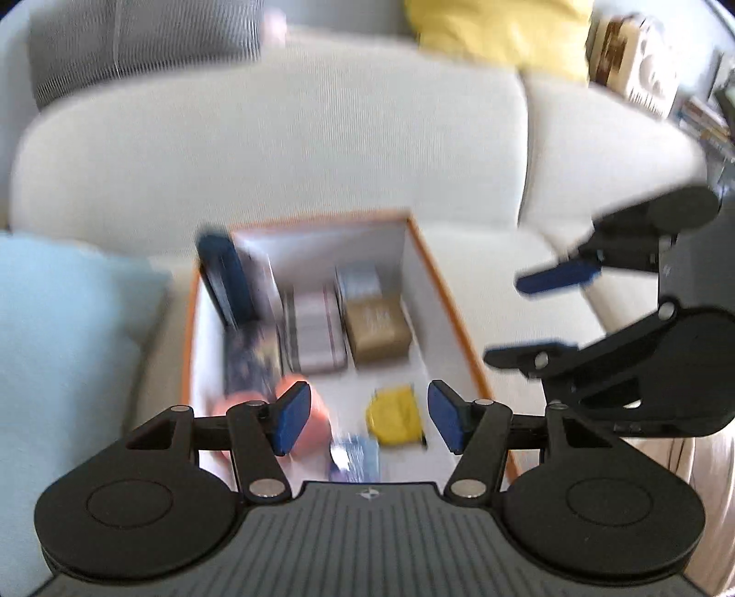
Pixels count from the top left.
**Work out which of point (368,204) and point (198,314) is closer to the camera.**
point (198,314)

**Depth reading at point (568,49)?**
394 mm

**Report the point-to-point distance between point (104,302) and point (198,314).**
144 mm

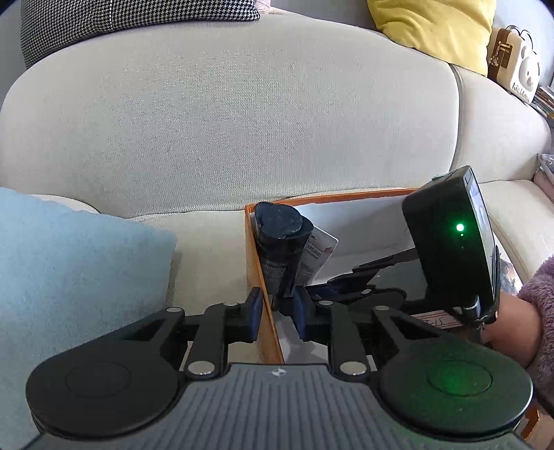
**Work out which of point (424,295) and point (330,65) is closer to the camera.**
point (424,295)

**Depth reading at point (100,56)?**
254 mm

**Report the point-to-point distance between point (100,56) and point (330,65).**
368 mm

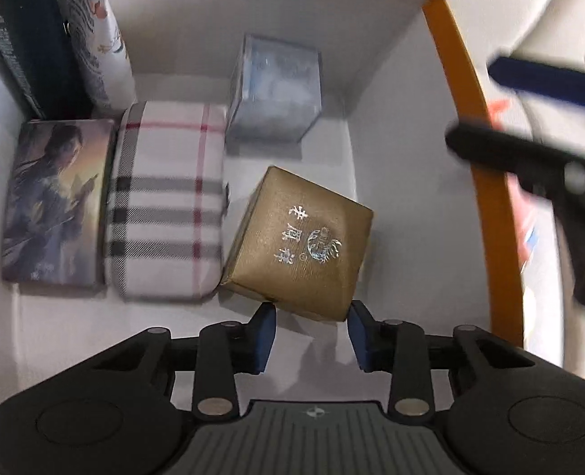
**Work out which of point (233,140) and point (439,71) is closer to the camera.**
point (439,71)

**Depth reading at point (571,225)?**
87 mm

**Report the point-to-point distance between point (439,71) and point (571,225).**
109 mm

